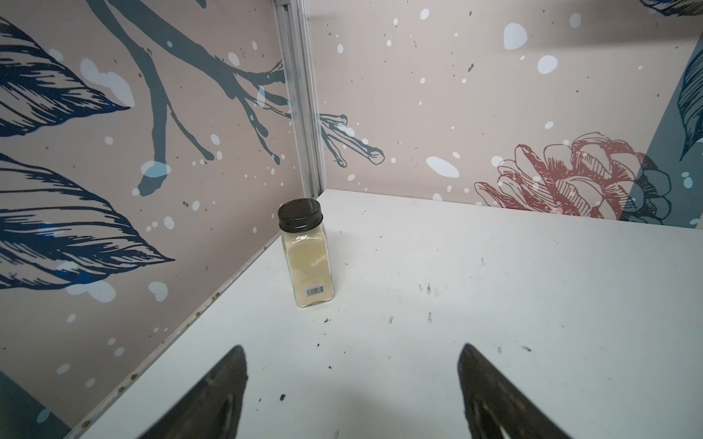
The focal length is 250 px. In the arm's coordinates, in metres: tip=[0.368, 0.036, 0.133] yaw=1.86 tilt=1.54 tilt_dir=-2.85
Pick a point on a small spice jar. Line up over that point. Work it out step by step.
Small spice jar: pixel (304, 235)
Where the gripper would land: below the image
Gap right in the image ≈ -0.043 m
Gap up in the image ≈ 0.140 m
Image right, in the arm's axes = (cos(yaw), sin(yaw)) = (cos(1.86), sin(1.86)) = (-0.285, 0.958)
Image up, in the arm's axes = (-sin(yaw), cos(yaw)) = (-0.958, -0.285)
Move = gap right * image right + gap up * image up = -0.043 * (-0.285, 0.958) + 0.140 * (-0.958, -0.285) = (-0.122, -0.081) m
New position = tip + move = (0.368, 0.036) + (-0.122, -0.081) = (0.246, -0.045) m
Length of the move = sqrt((-0.122)^2 + (-0.081)^2) = 0.146 m
Lined up before the move (within 0.02 m)? 0.146 >= 0.02, so no
